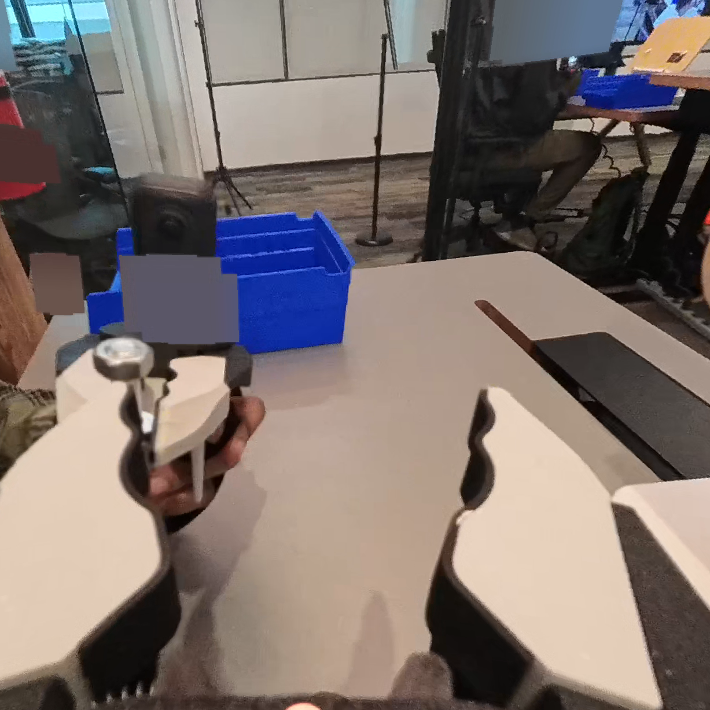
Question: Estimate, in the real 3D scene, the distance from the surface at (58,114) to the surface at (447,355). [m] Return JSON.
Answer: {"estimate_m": 3.219}

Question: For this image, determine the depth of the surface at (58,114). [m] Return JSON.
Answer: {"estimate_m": 2.779}

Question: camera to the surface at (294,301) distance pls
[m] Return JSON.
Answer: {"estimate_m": 0.523}

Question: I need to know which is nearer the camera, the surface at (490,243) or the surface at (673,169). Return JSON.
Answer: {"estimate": "surface at (673,169)"}

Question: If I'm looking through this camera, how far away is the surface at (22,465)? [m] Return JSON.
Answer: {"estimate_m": 0.082}

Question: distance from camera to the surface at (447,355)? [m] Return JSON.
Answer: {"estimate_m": 0.559}

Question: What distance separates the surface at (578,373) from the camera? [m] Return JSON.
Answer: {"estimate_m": 0.530}

